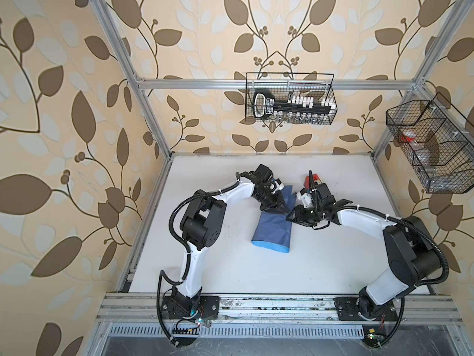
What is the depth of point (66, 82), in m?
0.619
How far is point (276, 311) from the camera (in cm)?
74.8
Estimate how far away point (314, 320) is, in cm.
73.5
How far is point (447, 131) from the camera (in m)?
0.754
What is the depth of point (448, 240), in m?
0.794
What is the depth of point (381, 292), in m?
0.602
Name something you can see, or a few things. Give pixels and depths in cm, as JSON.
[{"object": "aluminium front rail", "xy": [115, 308], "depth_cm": 76.4}, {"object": "black socket wrench set", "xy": [296, 109], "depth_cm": 84.7}, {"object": "red capped clear container", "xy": [408, 135], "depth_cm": 82.1}]
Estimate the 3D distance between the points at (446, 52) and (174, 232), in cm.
111.1
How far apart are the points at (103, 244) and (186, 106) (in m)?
0.662
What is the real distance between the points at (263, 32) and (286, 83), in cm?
20.5
